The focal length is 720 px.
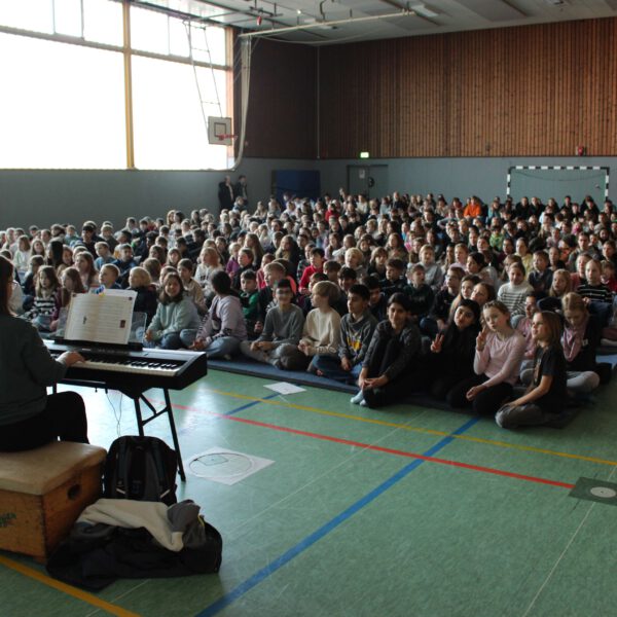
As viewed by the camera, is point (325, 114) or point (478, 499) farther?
point (325, 114)

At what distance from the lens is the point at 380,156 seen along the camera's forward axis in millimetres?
25156

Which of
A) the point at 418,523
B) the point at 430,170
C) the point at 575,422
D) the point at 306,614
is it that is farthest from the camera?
the point at 430,170

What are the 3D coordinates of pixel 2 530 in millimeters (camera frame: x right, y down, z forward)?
(-1648, 1194, 3857)

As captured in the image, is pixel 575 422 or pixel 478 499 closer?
pixel 478 499

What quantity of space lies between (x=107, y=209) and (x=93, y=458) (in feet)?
55.2

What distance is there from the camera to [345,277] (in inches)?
325

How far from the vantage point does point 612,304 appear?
840 cm

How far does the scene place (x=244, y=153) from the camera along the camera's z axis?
79.1ft

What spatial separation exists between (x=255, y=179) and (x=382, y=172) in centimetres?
448

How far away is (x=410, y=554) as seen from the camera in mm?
3902

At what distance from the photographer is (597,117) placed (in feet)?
69.3

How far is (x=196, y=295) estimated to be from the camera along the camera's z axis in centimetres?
919

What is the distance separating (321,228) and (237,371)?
7639mm

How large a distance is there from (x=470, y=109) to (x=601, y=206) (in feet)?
17.2

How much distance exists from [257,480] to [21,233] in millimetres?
11619

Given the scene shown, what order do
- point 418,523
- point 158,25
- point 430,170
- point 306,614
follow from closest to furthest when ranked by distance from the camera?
point 306,614, point 418,523, point 158,25, point 430,170

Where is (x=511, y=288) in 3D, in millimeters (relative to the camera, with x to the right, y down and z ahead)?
(2398, -237, 8453)

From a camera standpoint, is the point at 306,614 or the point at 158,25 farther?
the point at 158,25

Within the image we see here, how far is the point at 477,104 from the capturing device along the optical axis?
2302 cm

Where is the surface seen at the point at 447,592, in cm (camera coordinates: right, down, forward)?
(69, 140, 353)

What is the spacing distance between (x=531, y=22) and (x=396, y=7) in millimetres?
4613

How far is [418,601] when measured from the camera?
3.46 meters
